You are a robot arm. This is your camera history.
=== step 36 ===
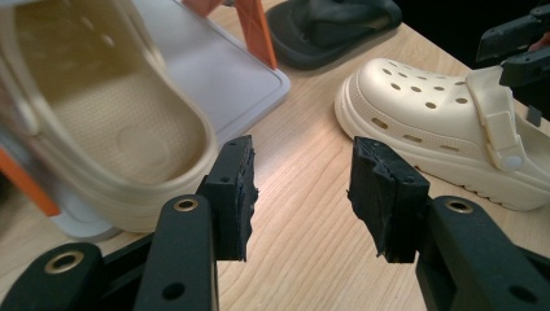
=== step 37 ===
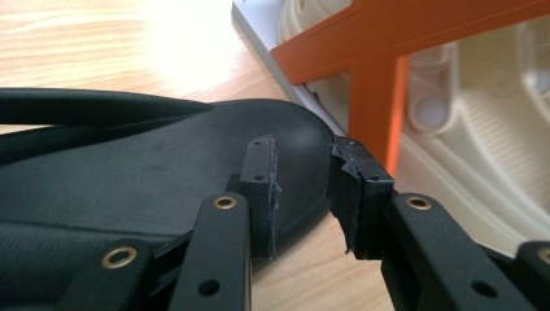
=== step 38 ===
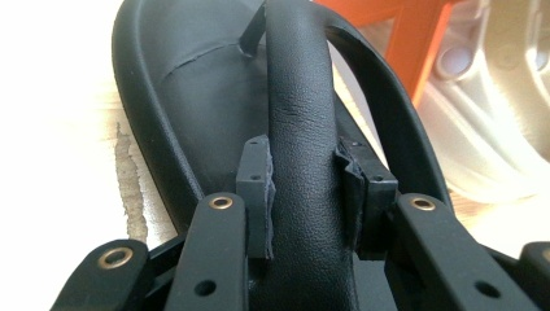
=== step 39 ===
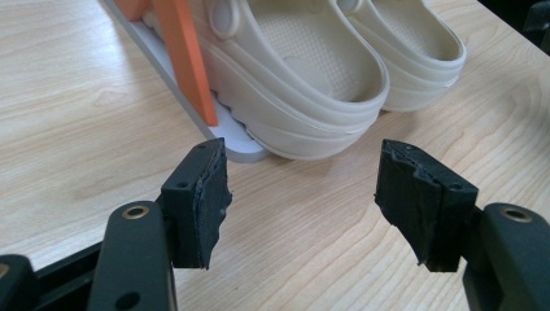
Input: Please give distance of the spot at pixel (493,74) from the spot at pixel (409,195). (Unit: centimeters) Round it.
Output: 38 centimetres
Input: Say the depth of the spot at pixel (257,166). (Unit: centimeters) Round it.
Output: 19 centimetres
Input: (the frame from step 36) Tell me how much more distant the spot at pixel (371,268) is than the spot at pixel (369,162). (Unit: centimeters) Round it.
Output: 13 centimetres
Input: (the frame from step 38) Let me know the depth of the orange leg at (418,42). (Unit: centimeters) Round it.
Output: 17 centimetres
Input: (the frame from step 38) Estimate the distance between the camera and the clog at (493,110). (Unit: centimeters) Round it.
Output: 17 centimetres
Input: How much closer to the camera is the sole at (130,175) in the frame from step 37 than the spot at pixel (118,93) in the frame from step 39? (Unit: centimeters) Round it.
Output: 3 centimetres
